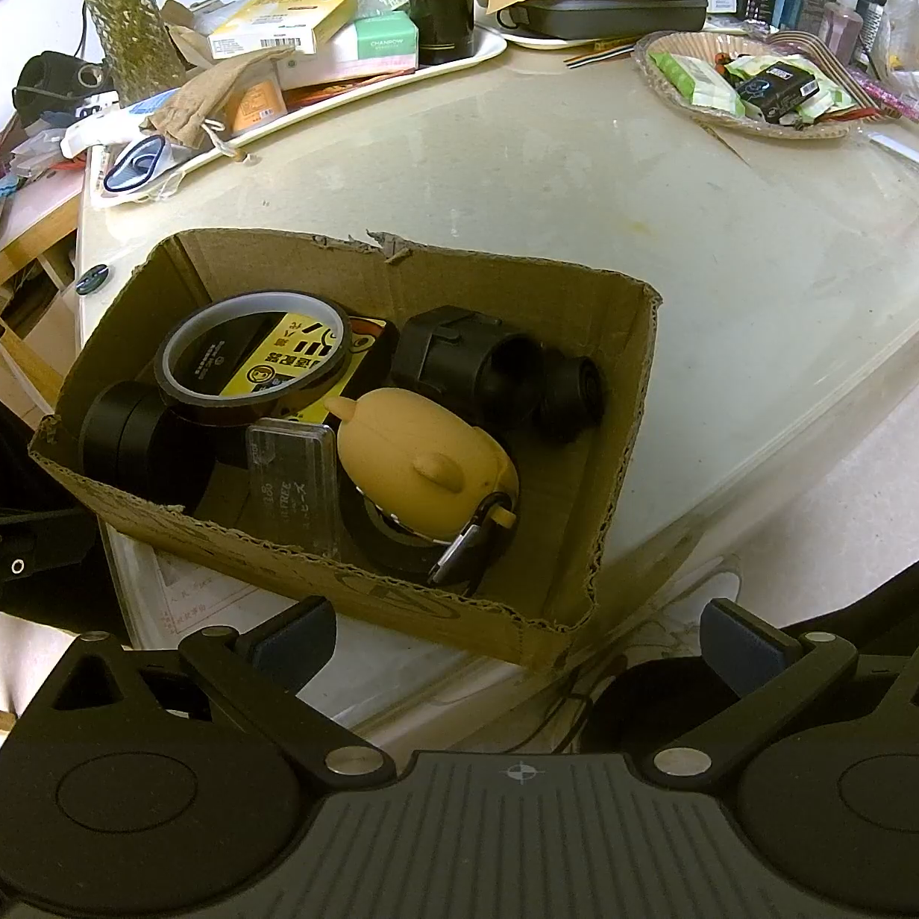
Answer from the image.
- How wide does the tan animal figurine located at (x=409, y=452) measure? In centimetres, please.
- 3.9 centimetres
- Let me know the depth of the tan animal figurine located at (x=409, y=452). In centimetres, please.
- 16.9 centimetres
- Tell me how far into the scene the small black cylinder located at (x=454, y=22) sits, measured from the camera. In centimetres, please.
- 41.2 centimetres
